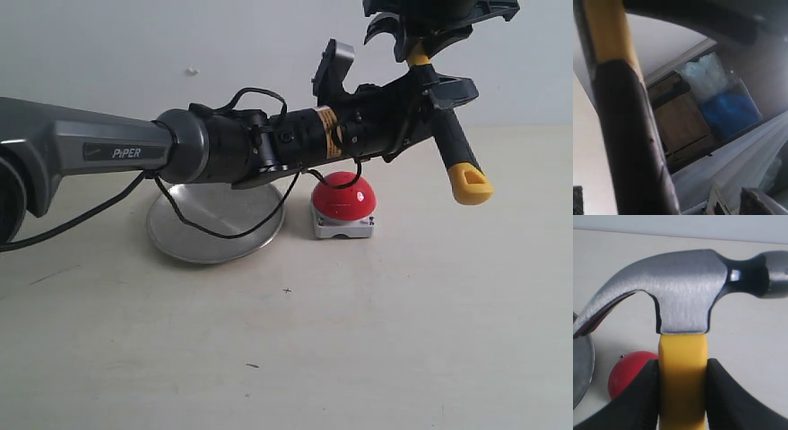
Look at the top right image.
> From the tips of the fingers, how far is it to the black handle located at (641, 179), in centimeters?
around 3.6 centimeters
